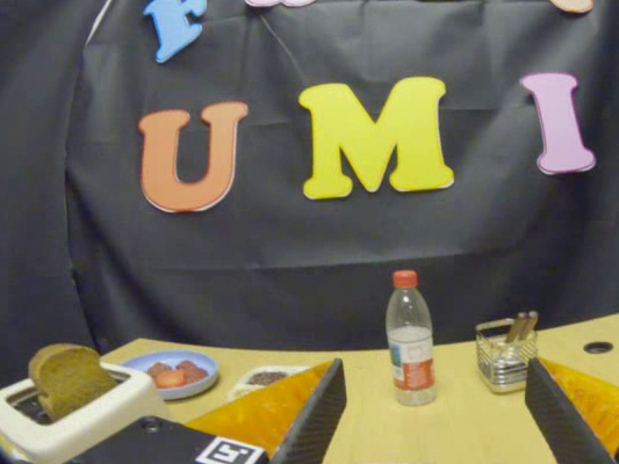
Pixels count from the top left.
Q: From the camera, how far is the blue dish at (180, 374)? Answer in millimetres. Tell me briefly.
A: Relative to the camera, the blue dish at (180, 374) sits at a depth of 630 mm.
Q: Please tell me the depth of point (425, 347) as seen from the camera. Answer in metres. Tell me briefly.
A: The distance between the lens and point (425, 347) is 0.475 m.
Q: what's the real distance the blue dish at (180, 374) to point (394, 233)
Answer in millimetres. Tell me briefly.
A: The direct distance between the blue dish at (180, 374) and point (394, 233) works out to 599 mm.
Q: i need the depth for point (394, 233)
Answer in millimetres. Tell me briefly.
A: Along the camera's viewing axis, point (394, 233) is 859 mm out.
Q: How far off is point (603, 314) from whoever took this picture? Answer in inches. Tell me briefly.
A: The z-distance from the camera to point (603, 314) is 29.4 in.
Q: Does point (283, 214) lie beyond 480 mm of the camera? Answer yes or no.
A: yes
